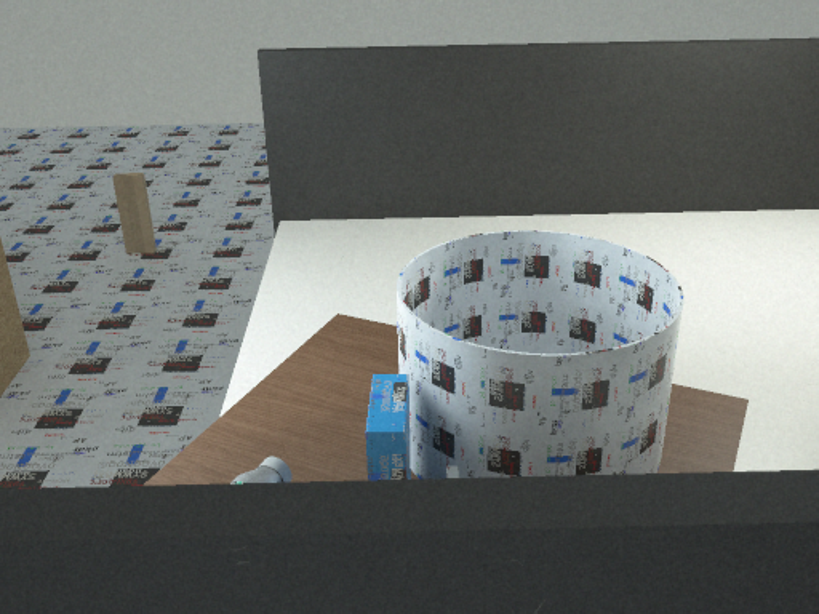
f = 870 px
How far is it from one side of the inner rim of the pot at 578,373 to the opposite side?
about 24 cm
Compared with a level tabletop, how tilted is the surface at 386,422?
about 0 deg
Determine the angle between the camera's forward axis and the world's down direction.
about 63 deg
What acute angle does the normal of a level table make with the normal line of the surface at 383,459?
about 90 deg
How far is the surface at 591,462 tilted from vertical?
about 0 deg
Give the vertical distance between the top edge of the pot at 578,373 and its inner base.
about 16 cm
